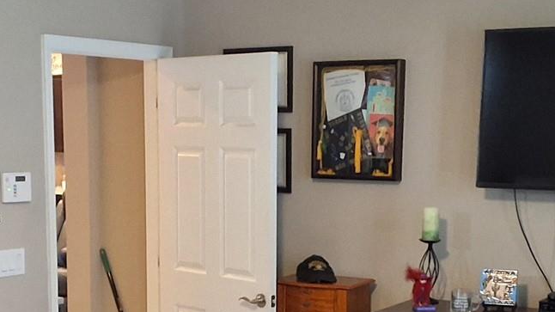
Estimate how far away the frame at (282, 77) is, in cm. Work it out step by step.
Endpoints: (222, 53), (293, 53)
Physical size ≈ 35.7 cm
Size in the image = 293 − 222 = 71 px
Focal length ≈ 1110 px
Depth = focal length × physical size ÷ size in the image = 1110 × 35.7 ÷ 71 = 558.1 cm
